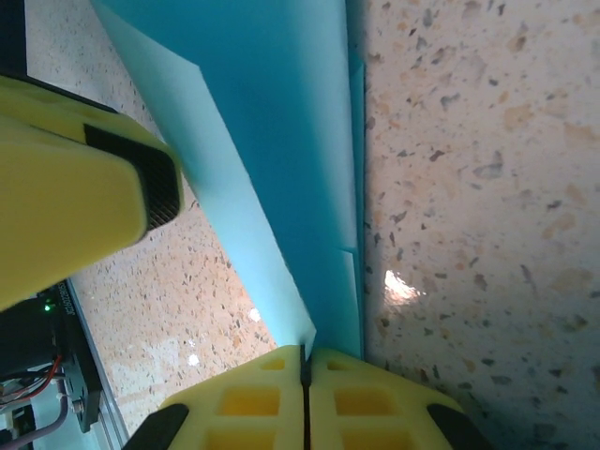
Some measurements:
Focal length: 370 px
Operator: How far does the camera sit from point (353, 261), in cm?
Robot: 8.2 cm
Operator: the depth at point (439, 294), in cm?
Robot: 7.0 cm
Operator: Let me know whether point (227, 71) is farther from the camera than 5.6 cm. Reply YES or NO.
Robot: YES
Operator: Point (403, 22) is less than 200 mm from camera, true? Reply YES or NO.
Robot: YES
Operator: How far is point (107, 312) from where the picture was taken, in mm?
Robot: 251 mm
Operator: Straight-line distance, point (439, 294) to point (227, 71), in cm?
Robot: 7.5 cm
